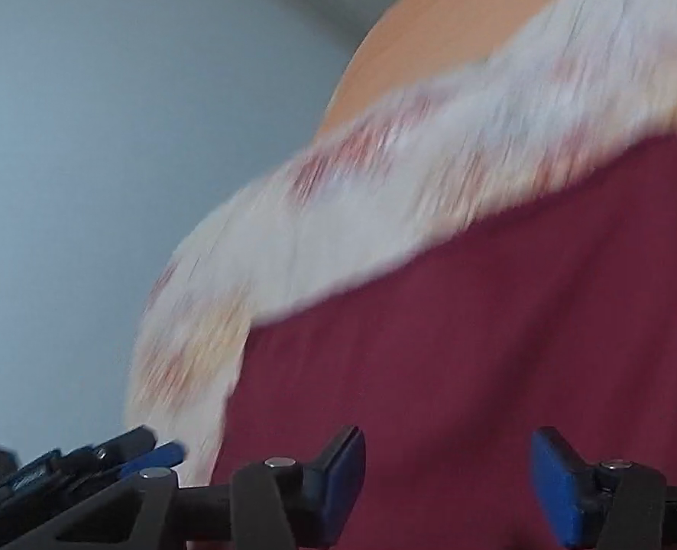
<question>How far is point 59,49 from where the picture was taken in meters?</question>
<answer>1.78 meters</answer>
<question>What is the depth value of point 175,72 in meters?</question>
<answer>2.02 meters</answer>
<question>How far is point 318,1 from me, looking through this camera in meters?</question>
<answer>2.37 meters</answer>
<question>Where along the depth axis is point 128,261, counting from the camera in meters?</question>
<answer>1.74 meters</answer>
